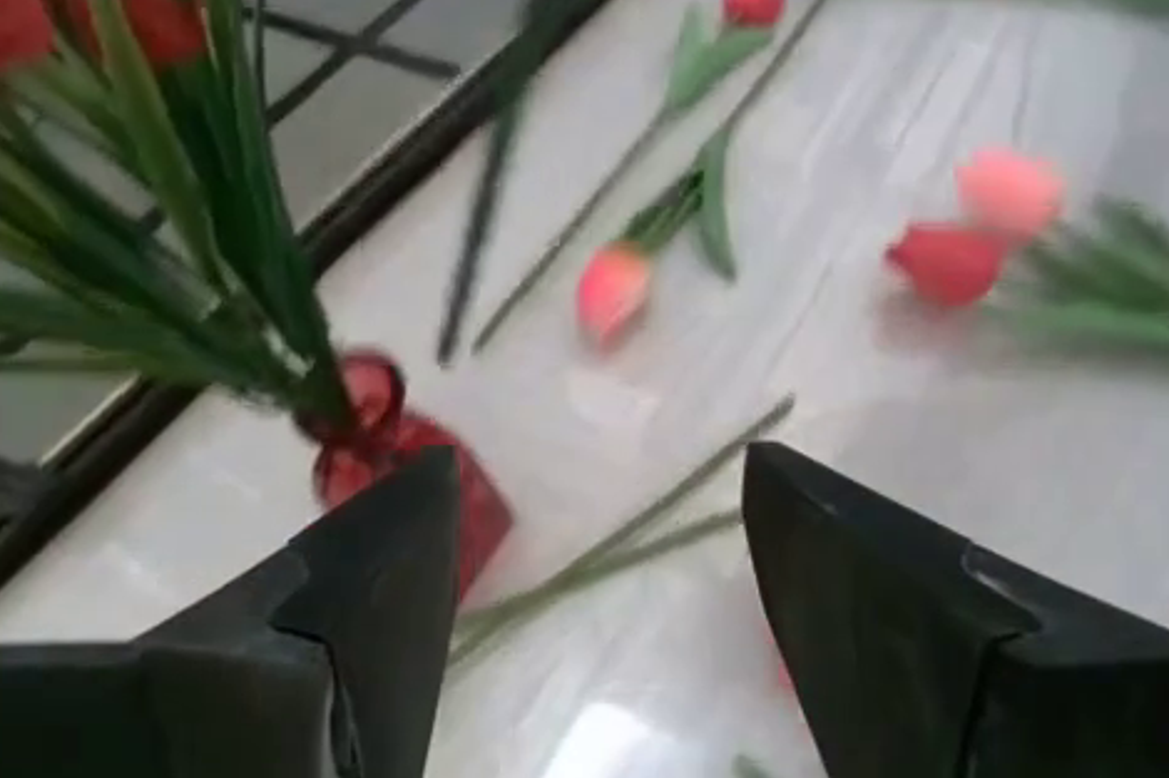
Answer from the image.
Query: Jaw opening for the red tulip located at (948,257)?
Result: about 42 millimetres
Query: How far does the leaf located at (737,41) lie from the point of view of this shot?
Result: about 501 millimetres
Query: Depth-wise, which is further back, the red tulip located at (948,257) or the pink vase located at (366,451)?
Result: the red tulip
